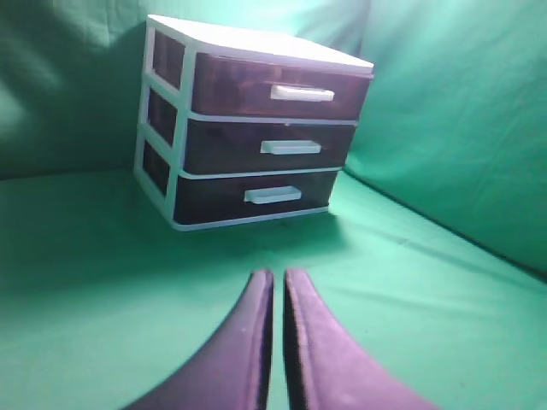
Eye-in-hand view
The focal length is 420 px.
### From the camera, how far is the point at [420, 73]?
89.2 centimeters

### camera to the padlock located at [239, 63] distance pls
not in the image

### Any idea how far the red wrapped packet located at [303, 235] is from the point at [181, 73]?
not found

### How far does the point at [43, 96] lie from the point of view of this shot?
69.4 centimeters

